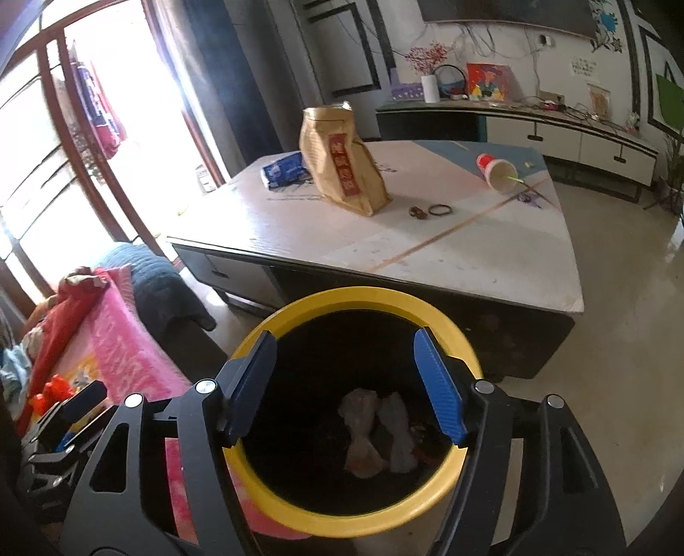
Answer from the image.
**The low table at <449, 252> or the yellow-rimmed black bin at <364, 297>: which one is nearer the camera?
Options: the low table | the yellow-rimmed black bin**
the yellow-rimmed black bin

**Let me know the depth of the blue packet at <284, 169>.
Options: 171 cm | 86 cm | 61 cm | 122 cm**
86 cm

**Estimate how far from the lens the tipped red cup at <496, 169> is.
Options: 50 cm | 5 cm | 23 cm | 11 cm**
50 cm

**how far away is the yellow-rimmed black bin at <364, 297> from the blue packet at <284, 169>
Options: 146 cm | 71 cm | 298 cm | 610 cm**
71 cm

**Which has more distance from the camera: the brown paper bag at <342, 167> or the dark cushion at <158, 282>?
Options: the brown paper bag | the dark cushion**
the dark cushion

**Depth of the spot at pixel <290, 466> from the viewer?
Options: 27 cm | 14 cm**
27 cm

